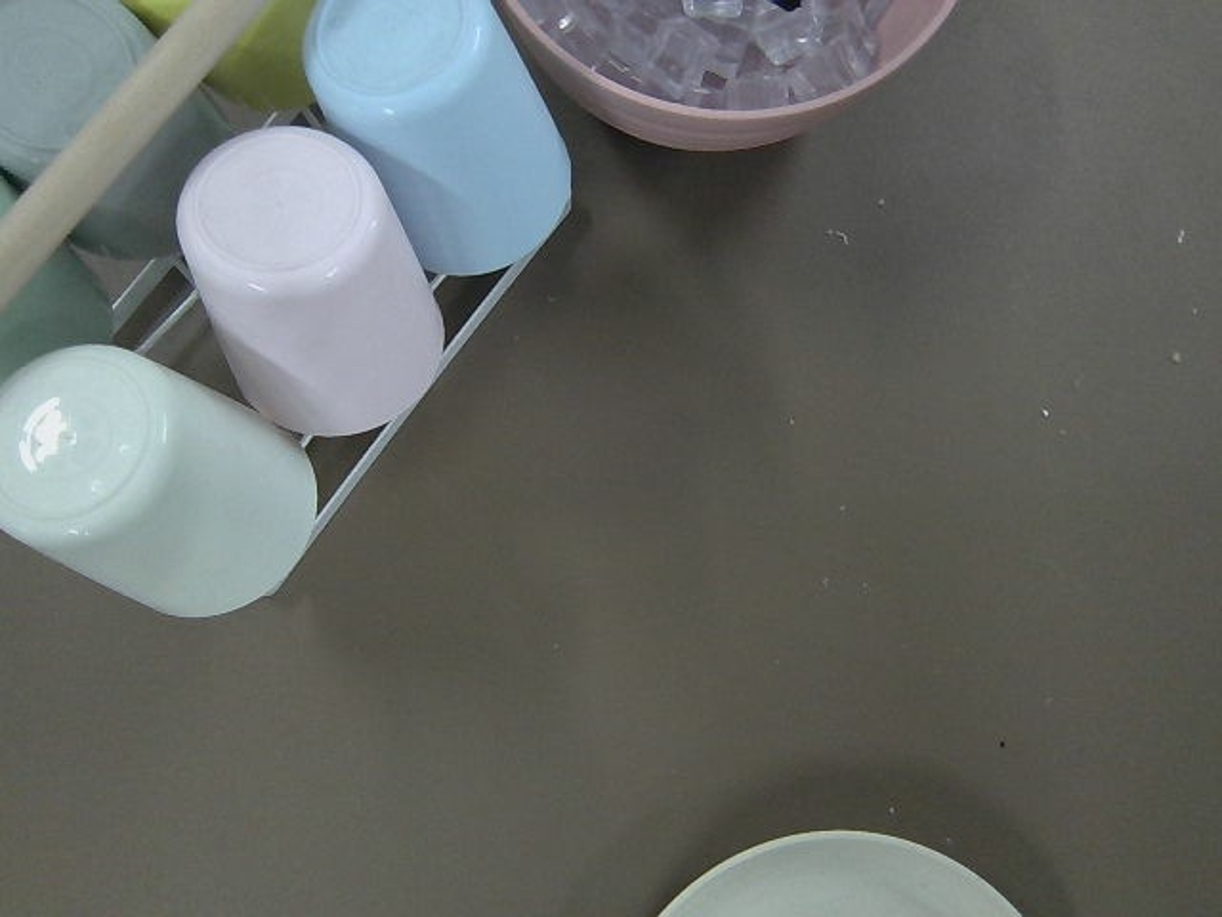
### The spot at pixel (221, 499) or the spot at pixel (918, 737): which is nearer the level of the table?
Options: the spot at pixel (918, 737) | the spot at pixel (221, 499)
the spot at pixel (918, 737)

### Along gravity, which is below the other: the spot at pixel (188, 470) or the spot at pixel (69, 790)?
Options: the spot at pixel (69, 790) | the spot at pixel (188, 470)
the spot at pixel (69, 790)

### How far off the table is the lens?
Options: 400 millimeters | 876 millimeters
400 millimeters

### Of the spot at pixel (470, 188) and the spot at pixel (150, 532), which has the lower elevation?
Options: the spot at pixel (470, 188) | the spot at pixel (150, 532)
the spot at pixel (470, 188)

